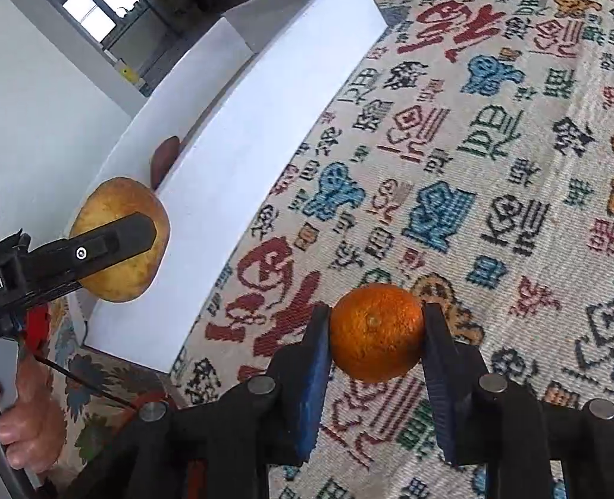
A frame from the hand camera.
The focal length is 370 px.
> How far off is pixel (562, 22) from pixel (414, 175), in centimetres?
23.2 cm
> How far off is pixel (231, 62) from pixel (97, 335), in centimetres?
49.3 cm
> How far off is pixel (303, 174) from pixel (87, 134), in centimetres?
179.4 cm
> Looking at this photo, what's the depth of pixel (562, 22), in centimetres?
24.4 cm
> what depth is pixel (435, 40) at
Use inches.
13.1 in
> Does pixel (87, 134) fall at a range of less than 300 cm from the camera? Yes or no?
yes
